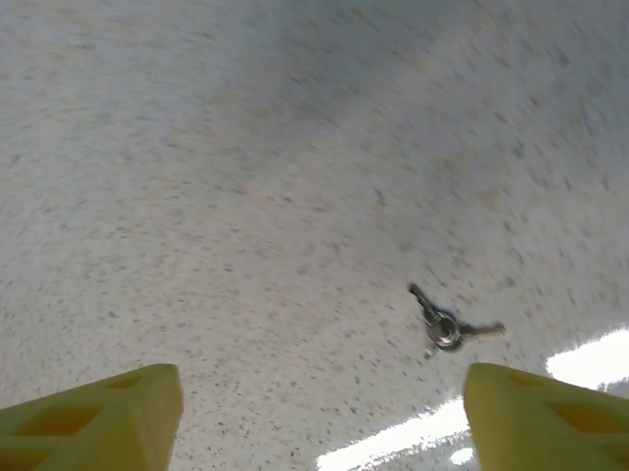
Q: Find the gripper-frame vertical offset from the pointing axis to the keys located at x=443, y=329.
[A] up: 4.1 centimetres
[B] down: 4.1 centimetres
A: [B] down: 4.1 centimetres
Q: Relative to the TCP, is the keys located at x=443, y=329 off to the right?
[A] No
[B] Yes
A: [B] Yes
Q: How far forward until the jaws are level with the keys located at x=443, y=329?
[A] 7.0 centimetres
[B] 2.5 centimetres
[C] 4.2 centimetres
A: [A] 7.0 centimetres
